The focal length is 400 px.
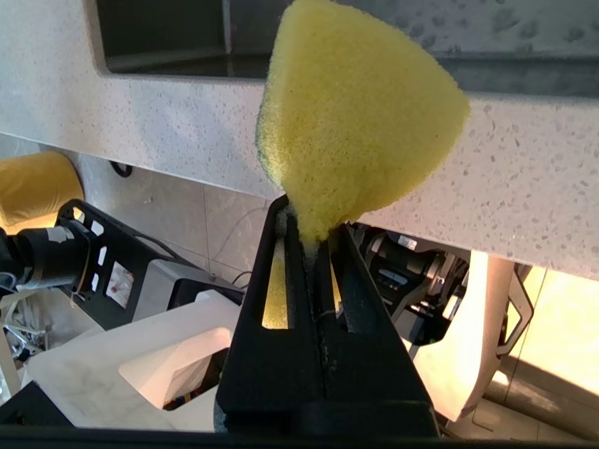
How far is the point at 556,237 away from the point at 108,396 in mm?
313

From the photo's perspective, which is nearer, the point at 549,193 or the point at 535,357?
the point at 549,193

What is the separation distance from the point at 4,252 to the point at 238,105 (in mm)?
352

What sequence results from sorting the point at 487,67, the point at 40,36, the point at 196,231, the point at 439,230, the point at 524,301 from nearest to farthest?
1. the point at 439,230
2. the point at 487,67
3. the point at 40,36
4. the point at 524,301
5. the point at 196,231

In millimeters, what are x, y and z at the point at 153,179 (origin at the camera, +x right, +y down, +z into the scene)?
(-667, -201, 1771)

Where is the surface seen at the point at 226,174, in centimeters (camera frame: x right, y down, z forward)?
(-7.1, -4.7, 37.8)

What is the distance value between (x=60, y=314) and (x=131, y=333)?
3.193 meters

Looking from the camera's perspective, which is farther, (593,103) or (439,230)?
(439,230)

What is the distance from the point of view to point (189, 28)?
51.7 cm

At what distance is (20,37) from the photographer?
0.497 metres

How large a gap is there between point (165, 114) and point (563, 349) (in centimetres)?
117.9

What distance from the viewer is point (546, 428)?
1.164m

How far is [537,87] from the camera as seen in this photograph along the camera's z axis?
0.879 feet

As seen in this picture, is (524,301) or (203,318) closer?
(203,318)

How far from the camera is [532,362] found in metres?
1.157

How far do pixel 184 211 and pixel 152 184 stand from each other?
220 millimetres

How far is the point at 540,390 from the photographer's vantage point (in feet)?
3.811

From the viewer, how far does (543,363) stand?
114.2 centimetres

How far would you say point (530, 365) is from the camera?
1160mm

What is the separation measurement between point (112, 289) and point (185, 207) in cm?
119.5

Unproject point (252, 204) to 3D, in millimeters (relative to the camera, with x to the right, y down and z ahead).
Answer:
(-183, -74, 1504)

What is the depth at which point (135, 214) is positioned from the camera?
1923mm

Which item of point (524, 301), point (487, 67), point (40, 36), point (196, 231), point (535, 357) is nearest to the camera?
point (487, 67)
